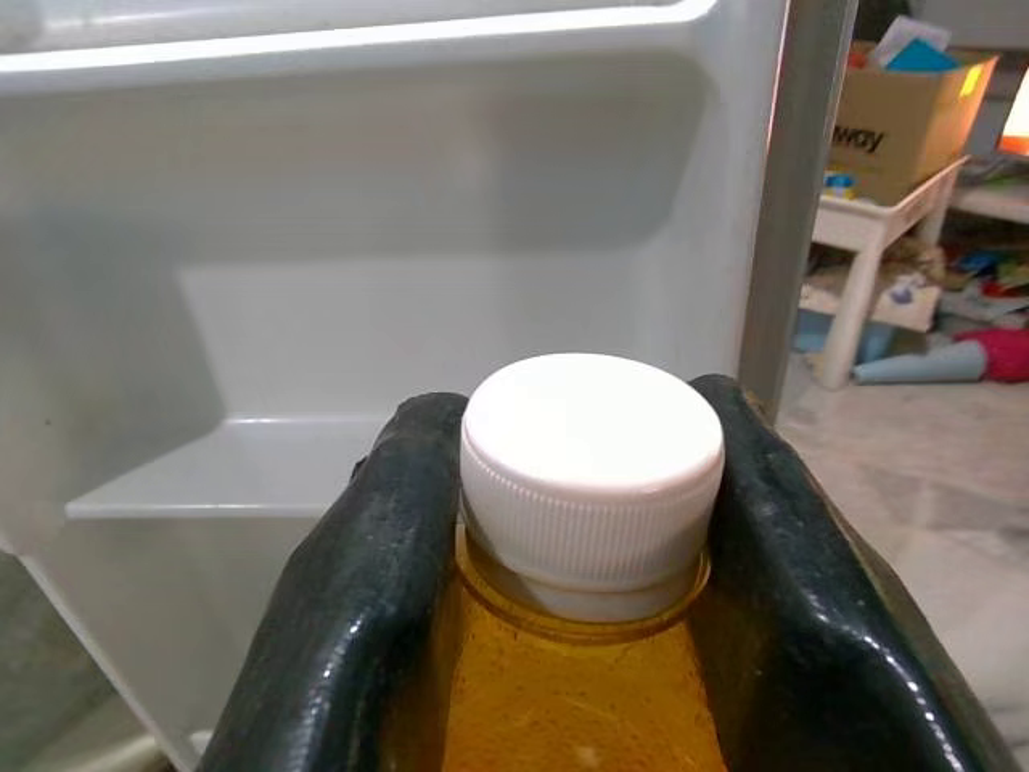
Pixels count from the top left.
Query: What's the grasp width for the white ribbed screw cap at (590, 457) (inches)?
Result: Around 1.0 in, I'd say.
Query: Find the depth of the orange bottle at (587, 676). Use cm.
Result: About 6.9 cm.
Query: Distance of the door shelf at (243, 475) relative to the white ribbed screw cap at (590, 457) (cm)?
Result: 30.9 cm or so.
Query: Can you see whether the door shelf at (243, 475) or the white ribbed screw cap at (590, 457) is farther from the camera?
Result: Looks like the door shelf.
